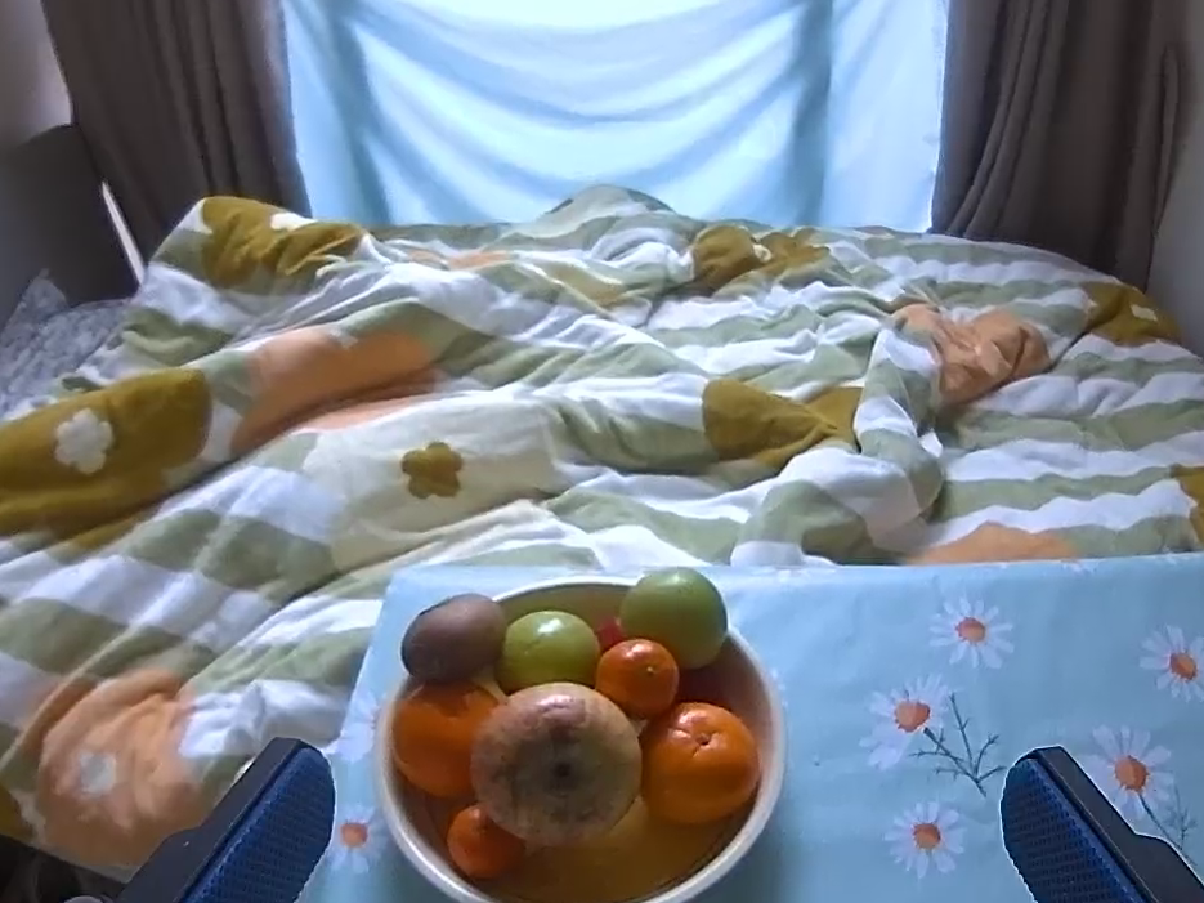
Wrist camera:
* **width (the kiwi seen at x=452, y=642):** 1.5 inches
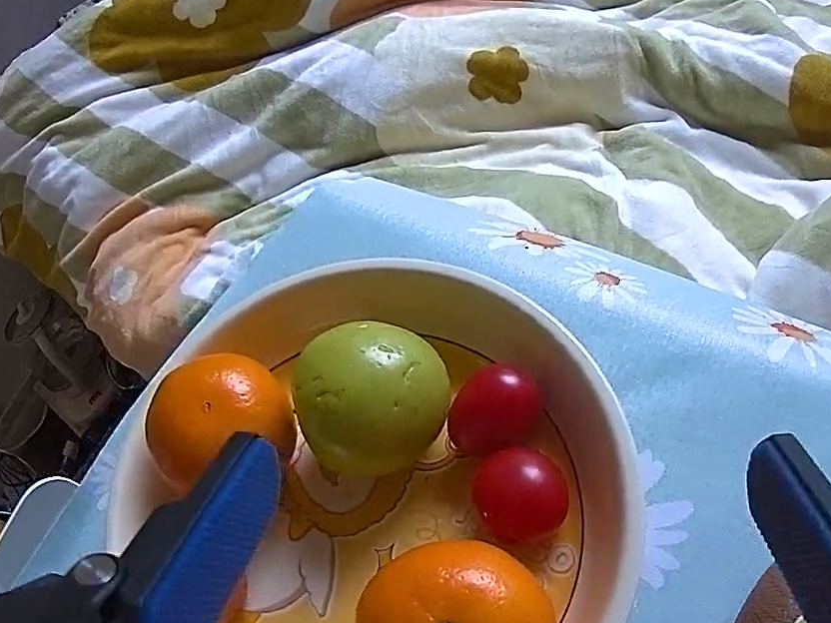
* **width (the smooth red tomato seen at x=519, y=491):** 1.1 inches
